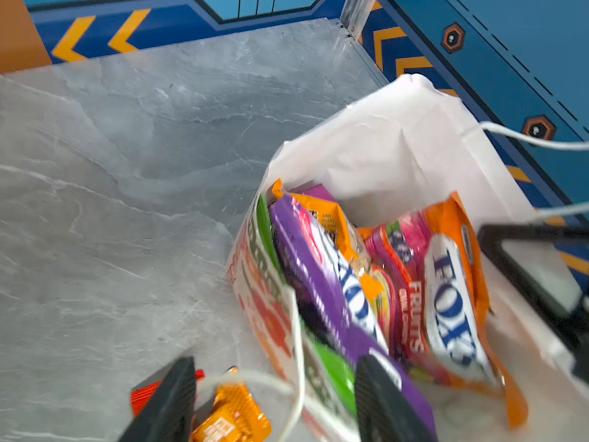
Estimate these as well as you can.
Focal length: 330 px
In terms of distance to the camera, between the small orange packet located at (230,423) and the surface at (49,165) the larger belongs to the surface at (49,165).
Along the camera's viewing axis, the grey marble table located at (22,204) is 384mm out.
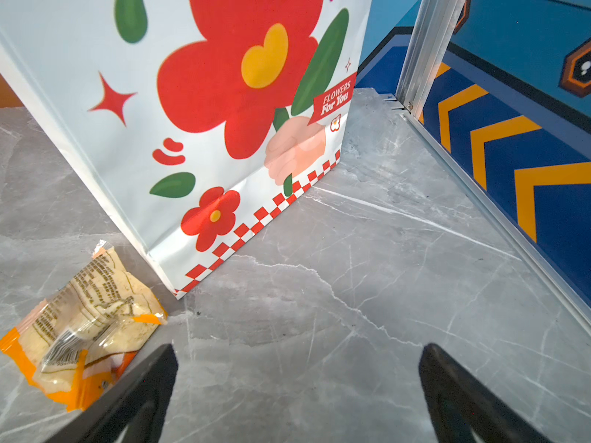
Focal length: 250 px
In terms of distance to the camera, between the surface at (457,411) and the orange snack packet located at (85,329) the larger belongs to the orange snack packet located at (85,329).
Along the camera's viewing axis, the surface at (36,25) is 69mm out.
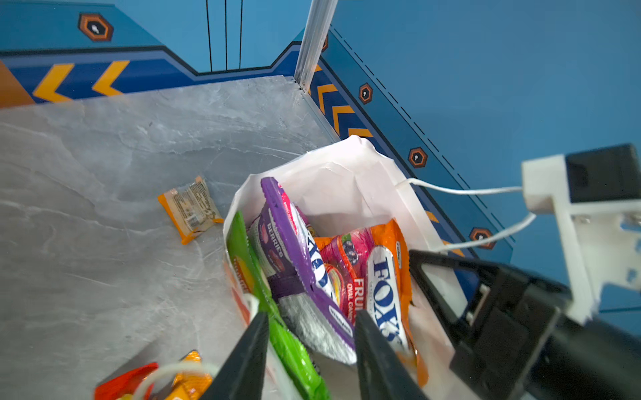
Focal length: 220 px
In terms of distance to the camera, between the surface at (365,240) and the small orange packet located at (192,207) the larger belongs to the small orange packet located at (192,207).
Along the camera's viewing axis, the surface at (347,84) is 595mm out.
